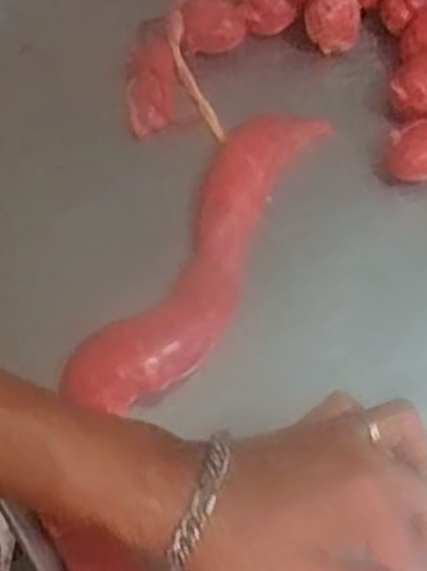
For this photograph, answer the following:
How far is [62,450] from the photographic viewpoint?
320mm

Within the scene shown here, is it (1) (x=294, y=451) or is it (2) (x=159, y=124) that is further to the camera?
(2) (x=159, y=124)

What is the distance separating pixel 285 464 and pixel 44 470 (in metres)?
0.095

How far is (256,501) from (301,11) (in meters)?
0.356

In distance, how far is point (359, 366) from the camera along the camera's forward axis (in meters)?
0.486

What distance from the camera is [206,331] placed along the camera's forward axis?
0.476 m

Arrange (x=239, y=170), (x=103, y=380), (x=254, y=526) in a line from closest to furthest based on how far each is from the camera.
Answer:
1. (x=254, y=526)
2. (x=103, y=380)
3. (x=239, y=170)

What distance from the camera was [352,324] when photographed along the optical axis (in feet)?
1.628

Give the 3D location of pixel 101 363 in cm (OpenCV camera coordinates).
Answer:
(-6.1, 4.3, 45.5)

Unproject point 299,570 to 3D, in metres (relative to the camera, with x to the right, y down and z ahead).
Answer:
(0.032, 0.108, 0.315)

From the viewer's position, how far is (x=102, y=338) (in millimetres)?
467

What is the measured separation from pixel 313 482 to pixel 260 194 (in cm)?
23.0

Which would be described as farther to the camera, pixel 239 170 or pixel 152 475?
pixel 239 170

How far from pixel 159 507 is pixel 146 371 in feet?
0.483

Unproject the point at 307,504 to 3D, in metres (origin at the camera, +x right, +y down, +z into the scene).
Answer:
(0.036, 0.084, 0.320)

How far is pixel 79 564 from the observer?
1.366 ft

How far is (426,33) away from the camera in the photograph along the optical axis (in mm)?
548

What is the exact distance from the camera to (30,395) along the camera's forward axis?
33.6 centimetres

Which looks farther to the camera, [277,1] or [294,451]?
[277,1]

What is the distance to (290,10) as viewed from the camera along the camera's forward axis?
0.560 m

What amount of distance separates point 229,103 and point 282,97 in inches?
1.42

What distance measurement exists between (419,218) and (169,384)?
18.9cm

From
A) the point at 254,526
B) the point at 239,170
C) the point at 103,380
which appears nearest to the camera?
the point at 254,526
